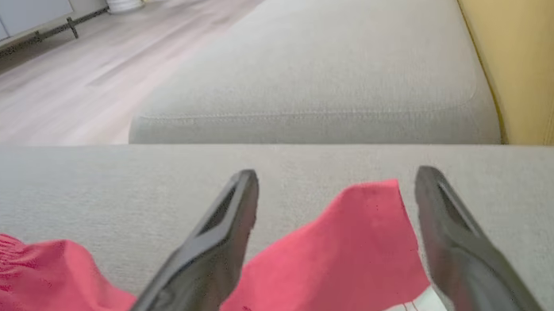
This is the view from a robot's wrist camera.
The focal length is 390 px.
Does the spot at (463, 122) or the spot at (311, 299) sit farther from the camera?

the spot at (463, 122)

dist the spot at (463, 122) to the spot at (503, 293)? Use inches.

18.4in

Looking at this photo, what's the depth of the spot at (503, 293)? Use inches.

2.6in

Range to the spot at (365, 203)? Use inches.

7.4in

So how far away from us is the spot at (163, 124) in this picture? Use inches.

24.1in

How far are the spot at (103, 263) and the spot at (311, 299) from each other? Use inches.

7.1in

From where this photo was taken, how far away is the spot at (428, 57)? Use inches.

22.5in

